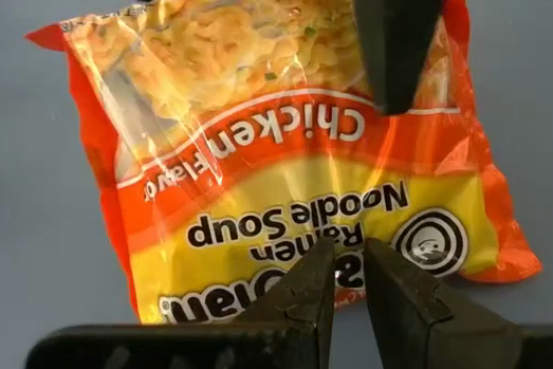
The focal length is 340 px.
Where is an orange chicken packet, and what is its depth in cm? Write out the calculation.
Location: (293, 159)
Endpoints: (94, 172), (478, 122)
Apparent size = √((478 − 94)² + (172 − 122)²) = 387 px
Physical size ≈ 11.1 cm
Depth = focal length × physical size / apparent size = 340 × 11.1 / 387 = 9.8 cm
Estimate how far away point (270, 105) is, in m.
0.089
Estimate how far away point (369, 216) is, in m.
0.094
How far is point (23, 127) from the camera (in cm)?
18.6
